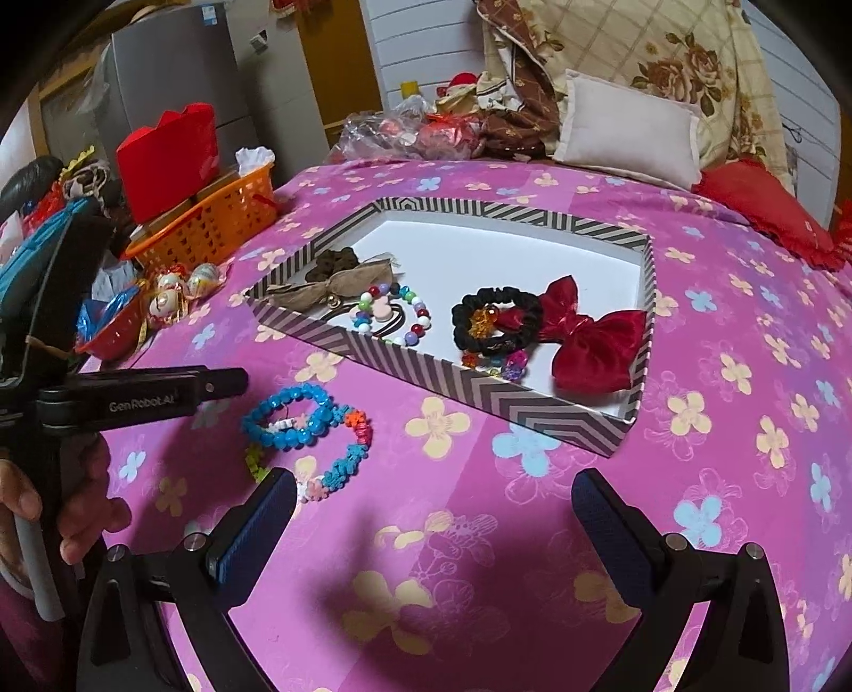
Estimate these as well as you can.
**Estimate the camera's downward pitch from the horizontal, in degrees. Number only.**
43

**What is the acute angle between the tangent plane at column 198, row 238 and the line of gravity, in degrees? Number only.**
10

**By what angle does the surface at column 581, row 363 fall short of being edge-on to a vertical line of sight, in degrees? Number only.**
86

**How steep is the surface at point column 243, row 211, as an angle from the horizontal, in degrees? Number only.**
82

